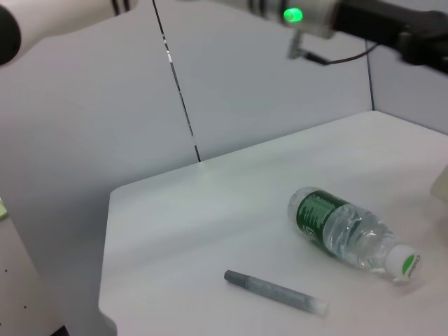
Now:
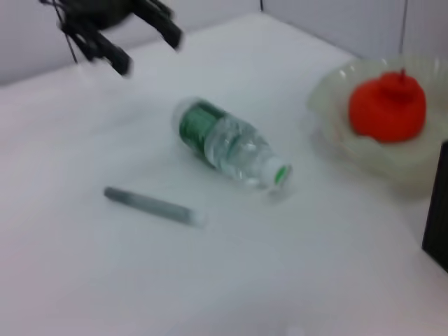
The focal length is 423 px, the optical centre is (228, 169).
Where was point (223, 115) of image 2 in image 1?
[342, 203]
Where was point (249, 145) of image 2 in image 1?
[371, 234]
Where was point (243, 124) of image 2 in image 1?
[362, 212]
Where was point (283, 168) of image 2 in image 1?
[411, 257]
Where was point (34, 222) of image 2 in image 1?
[162, 302]
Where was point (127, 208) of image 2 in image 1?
[247, 292]
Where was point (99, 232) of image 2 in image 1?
[220, 315]
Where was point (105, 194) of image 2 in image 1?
[224, 277]
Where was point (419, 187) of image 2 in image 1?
out of view
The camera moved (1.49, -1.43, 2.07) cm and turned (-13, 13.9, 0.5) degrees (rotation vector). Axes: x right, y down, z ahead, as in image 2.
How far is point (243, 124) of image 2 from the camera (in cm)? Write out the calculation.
Match in image 1: (362, 212)
Lens distortion: small
With the camera's turn undone = (362, 212) rotated by (13, -13.9, -0.5) degrees = (255, 115)
Shift in x = 255 - 243 = 12 px
Pixels from centre = 255 - 228 = 27 px
Depth = (focal length * move right - pixels from centre * move ahead) / shift = (423 * 1.49 - 27 * 2.07) / 12 = (630.27 - 55.89) / 12 = 574.38 / 12 = 47.9 cm
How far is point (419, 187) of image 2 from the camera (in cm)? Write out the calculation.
Match in image 1: out of view, so can't triangulate
Depth by eye ~ 43.6 cm
